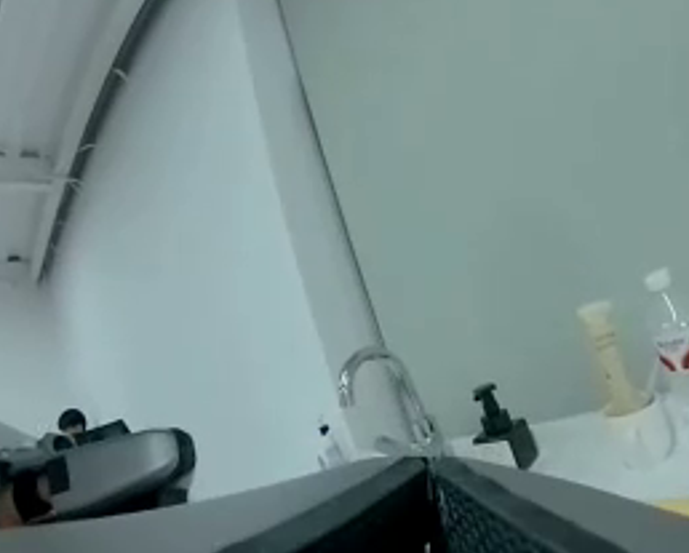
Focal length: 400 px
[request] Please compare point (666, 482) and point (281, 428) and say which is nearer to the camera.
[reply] Point (666, 482)
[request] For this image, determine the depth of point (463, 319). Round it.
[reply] 89 cm
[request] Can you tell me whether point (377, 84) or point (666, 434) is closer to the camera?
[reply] Point (666, 434)
